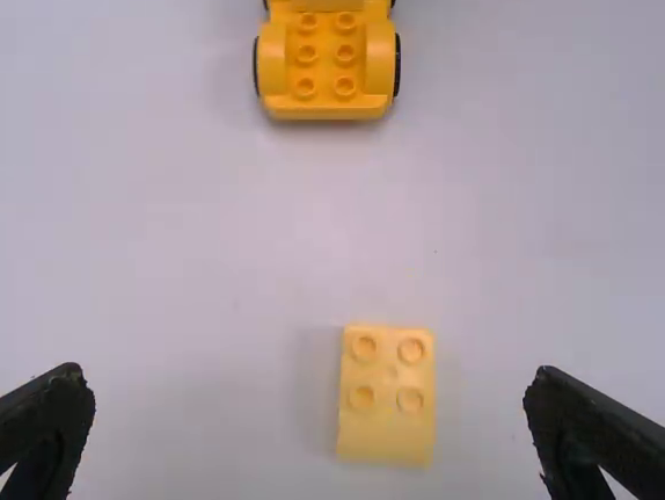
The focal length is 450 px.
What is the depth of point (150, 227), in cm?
19.8
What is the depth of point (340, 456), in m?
0.17
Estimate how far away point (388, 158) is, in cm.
19.9
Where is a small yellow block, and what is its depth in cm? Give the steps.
Position in the image: (388, 389)
Opposite edges: (385, 461), (391, 327)
Apparent span = sqrt((391 - 385)^2 + (461 - 327)^2) = 134 px
Real span ≈ 4.5 cm
Depth = focal length * real span / apparent span = 450 * 4.5 / 134 = 15.1 cm
